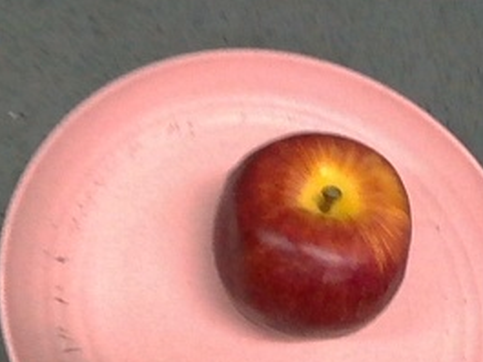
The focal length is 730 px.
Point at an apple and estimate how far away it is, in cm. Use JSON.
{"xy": [314, 224], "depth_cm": 25.9}
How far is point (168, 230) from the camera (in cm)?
32.9
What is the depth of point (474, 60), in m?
0.428
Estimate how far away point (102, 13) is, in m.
0.404
